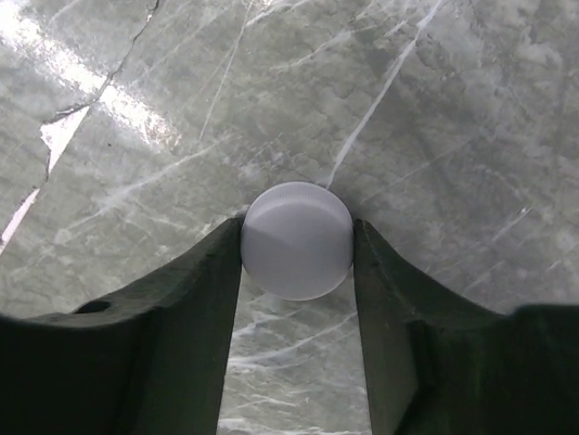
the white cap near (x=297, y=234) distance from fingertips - 1.1 centimeters
